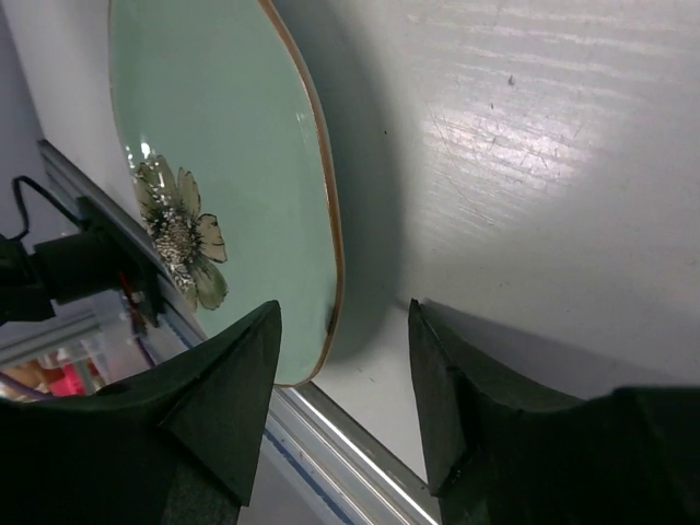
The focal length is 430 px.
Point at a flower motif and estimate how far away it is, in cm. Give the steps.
Pixel: (188, 240)
Edge pixels: (149, 159), (221, 303)
Span in pixels = √((221 − 149)² + (303 − 159)²) = 161 px
Physical span ≈ 9.8 cm
Distance = focal length × physical span / span in pixels = 430 × 9.8 / 161 = 26.2 cm
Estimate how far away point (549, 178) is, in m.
0.10
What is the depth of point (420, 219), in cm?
13.5
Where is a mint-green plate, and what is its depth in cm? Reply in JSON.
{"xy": [220, 117], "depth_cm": 19.2}
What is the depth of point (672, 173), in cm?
8.4
